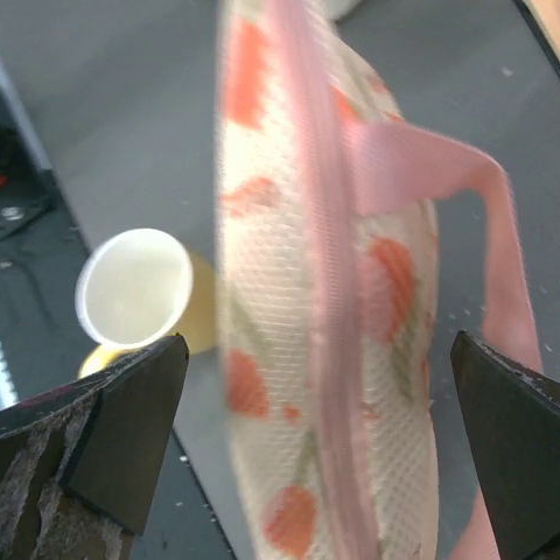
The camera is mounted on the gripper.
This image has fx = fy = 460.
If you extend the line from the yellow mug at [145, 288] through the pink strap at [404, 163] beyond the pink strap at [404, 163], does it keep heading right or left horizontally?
right
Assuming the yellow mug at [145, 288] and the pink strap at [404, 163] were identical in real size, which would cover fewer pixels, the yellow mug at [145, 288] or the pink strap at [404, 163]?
the yellow mug
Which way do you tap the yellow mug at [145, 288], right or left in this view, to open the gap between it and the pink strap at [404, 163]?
left
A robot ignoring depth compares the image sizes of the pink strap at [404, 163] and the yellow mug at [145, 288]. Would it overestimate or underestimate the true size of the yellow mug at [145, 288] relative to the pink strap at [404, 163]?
underestimate
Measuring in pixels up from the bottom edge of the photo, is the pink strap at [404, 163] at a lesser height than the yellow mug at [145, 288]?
no
